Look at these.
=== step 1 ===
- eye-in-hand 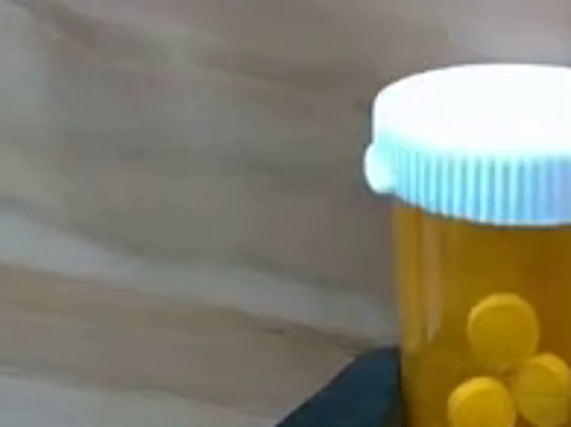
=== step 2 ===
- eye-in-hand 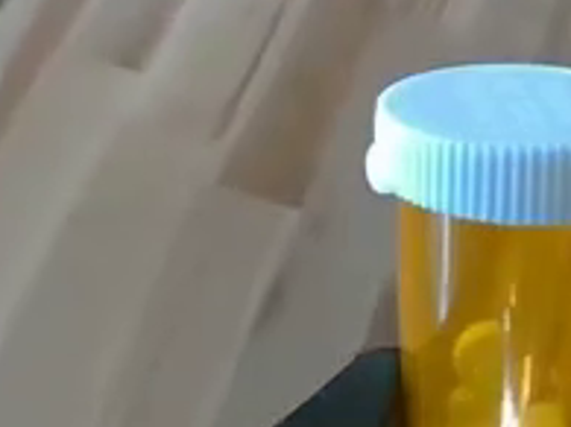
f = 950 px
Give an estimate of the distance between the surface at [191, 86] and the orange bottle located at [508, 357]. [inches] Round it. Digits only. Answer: 14
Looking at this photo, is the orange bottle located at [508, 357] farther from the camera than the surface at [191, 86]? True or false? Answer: False
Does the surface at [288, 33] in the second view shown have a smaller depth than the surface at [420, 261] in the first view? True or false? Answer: False
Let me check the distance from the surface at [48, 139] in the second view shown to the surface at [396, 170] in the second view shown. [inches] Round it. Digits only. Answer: 14
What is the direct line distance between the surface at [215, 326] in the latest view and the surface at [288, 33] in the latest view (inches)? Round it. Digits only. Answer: 6
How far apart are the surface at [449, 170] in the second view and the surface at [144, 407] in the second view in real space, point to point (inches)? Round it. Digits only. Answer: 12
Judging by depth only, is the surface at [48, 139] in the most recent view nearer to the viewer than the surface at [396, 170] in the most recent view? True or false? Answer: False
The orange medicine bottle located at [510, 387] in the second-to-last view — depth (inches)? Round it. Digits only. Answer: 3
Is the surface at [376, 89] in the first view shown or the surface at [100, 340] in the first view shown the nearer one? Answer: surface at [376, 89] in the first view shown
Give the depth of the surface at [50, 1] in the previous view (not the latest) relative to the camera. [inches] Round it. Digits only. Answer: 5
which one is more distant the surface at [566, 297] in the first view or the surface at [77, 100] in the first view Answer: surface at [77, 100] in the first view
